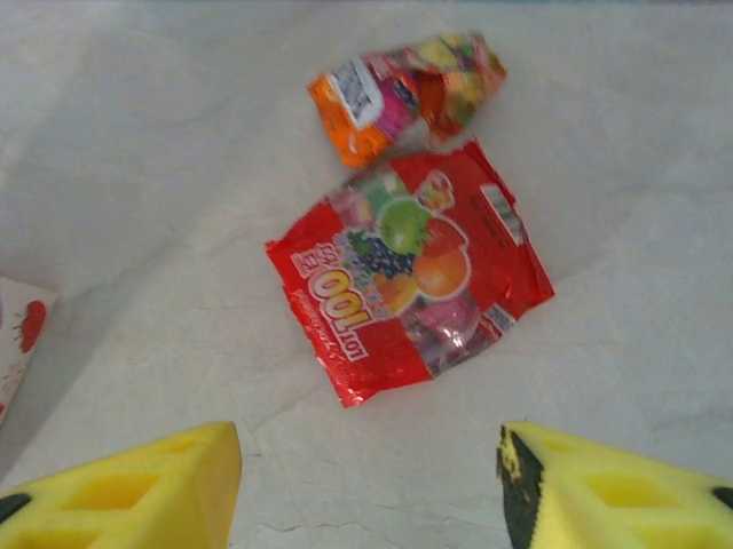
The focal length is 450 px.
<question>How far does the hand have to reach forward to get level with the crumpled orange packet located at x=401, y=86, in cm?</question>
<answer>roughly 28.4 centimetres</answer>
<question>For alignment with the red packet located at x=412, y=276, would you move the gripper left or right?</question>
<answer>right</answer>
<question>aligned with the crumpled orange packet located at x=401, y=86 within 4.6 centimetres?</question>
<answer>no</answer>
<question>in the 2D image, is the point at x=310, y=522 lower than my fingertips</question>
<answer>yes</answer>
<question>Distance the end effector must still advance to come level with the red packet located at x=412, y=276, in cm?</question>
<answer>roughly 19.6 centimetres</answer>
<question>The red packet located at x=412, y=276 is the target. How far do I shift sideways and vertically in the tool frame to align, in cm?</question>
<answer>3.1 centimetres right, then 5.7 centimetres down</answer>
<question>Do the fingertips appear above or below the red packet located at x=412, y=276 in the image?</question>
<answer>below</answer>
